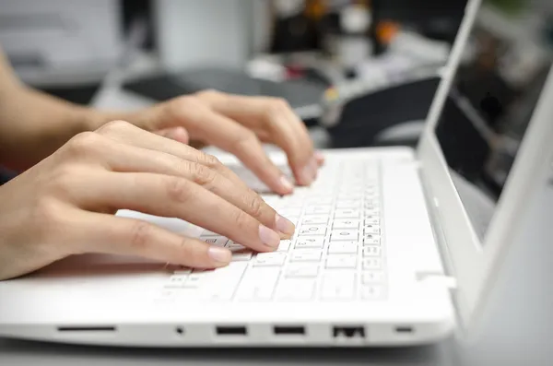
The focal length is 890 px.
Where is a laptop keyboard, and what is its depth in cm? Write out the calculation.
Position in the image: (311, 252)
Edge pixels: (167, 298), (381, 211)
Size in pixels = √((381 - 167)² + (298 - 211)²) = 231 px
Real size ≈ 11.3 cm
Depth = focal length × real size / size in pixels = 890 × 11.3 / 231 = 43.5 cm
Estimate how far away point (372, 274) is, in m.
0.411
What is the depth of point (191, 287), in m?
0.414
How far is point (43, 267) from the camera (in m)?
0.440
